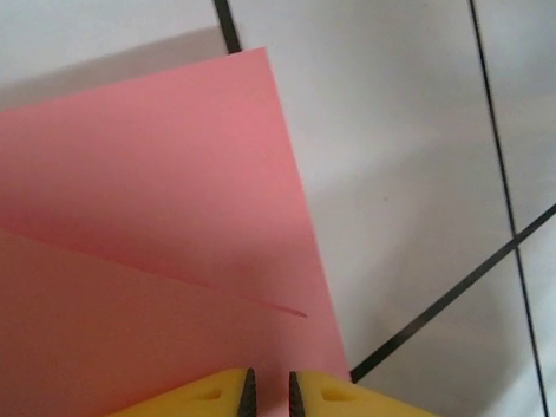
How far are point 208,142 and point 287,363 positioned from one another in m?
0.049

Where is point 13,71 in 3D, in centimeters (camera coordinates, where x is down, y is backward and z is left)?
(-2.1, -7.2, 4.1)

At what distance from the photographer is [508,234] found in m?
0.169

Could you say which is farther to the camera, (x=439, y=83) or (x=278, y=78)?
(x=439, y=83)

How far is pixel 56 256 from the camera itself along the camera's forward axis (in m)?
0.071

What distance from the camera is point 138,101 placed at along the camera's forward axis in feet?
0.266

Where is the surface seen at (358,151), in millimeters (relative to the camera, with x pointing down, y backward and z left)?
(-14, -120, -20)

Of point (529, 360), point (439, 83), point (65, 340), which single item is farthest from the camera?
point (529, 360)

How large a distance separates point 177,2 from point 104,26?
0.053ft

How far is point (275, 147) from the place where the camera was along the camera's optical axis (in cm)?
9.9

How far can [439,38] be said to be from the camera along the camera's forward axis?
0.144m

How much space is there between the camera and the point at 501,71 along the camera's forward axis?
168mm

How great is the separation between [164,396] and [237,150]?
0.154 feet

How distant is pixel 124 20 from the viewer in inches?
3.27

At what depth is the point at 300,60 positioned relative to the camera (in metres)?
0.109

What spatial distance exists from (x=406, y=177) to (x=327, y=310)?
0.155 ft

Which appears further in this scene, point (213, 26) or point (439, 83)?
point (439, 83)

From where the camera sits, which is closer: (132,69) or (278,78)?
(132,69)

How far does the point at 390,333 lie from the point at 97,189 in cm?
8.7

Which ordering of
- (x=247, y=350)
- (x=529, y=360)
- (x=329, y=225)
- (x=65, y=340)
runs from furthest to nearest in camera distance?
1. (x=529, y=360)
2. (x=329, y=225)
3. (x=247, y=350)
4. (x=65, y=340)

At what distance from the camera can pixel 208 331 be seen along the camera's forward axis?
87mm

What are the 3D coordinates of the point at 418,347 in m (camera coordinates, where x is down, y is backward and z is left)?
(0.040, -0.134, -0.040)
